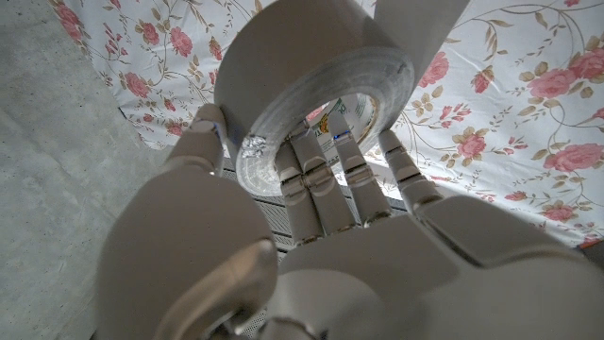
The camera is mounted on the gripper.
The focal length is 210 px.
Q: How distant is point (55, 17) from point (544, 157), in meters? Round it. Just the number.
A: 1.36
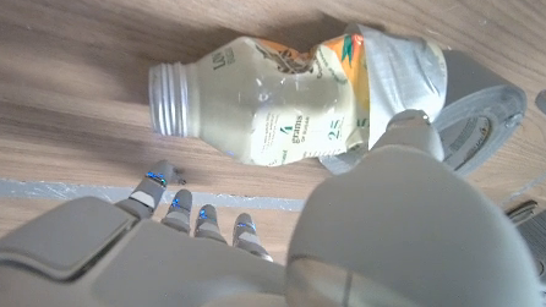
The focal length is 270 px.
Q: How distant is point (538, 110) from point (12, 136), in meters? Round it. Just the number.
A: 0.53
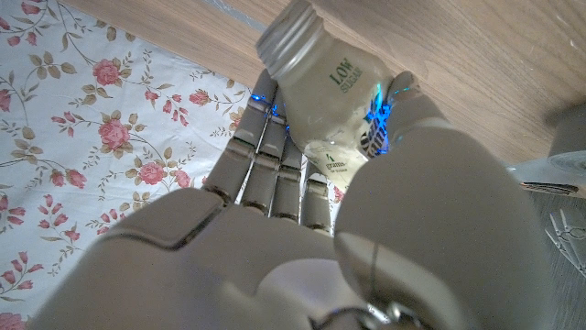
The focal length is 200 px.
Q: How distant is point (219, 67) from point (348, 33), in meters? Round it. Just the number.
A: 0.31
